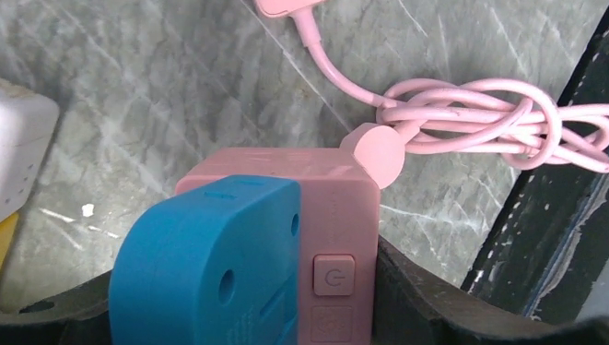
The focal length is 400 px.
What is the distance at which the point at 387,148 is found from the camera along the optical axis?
221 mm

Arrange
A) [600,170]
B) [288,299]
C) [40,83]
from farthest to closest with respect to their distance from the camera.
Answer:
1. [600,170]
2. [40,83]
3. [288,299]

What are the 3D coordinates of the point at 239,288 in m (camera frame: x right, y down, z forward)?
(-0.013, 0.023, 0.077)

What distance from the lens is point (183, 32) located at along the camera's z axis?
0.21 m

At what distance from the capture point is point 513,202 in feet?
0.98

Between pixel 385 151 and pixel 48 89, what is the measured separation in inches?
6.99

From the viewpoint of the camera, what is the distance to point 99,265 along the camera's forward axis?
21.9cm

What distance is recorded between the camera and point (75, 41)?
20.0 centimetres

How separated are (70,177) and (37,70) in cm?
5.5

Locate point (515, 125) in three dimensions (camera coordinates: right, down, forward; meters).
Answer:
(0.130, -0.029, 0.246)

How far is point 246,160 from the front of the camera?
0.13 m

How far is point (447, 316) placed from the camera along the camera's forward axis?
72 mm

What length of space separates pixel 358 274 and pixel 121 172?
15.5 centimetres

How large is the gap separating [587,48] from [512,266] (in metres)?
0.17

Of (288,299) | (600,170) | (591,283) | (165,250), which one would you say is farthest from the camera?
(591,283)

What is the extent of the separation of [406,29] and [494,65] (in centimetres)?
7.1

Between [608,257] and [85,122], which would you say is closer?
[85,122]

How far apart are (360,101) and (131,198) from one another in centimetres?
14.6

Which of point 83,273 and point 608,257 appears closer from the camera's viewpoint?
point 83,273

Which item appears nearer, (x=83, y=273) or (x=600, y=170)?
(x=83, y=273)

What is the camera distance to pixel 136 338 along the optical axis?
2.52 inches

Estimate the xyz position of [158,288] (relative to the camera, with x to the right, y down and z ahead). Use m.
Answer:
(-0.024, 0.019, 0.063)

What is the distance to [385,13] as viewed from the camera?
245 millimetres
